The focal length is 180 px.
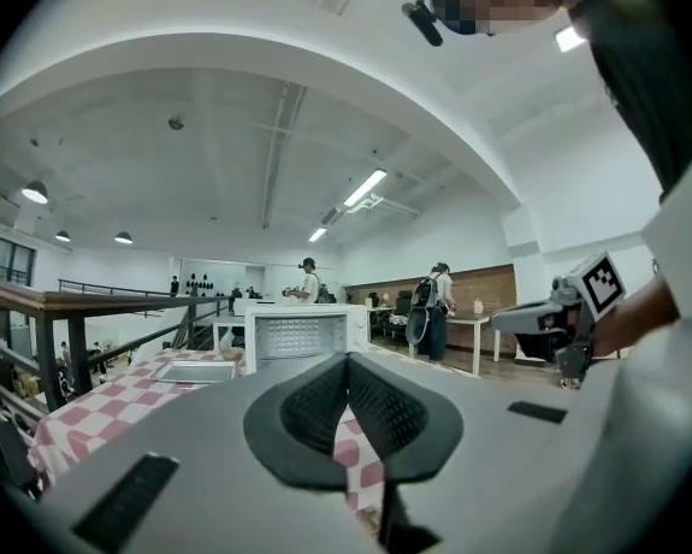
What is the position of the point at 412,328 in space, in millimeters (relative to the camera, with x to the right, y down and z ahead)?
(844, 661, 2211)

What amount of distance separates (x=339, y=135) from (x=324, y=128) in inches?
10.56

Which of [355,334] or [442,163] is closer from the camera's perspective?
[355,334]

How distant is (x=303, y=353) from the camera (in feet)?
2.679

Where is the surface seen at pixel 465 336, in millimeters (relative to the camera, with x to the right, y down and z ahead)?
(1983, 1016, 2653)

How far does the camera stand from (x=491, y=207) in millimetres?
2362

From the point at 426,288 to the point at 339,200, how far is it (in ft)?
10.229

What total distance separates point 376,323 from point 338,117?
4.161 meters

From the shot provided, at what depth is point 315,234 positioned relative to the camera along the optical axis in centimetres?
506.6

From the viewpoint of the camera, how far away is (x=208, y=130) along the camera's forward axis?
6.312ft

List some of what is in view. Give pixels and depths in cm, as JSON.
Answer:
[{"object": "oven", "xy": [307, 333], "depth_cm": 83.3}]

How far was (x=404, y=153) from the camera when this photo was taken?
8.327ft

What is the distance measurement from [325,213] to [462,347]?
4.534 metres

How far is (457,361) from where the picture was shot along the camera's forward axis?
7.573ft

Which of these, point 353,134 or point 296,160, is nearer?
point 353,134

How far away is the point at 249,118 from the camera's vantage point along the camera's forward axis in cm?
189.6

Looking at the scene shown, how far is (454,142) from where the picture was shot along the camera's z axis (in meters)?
1.028
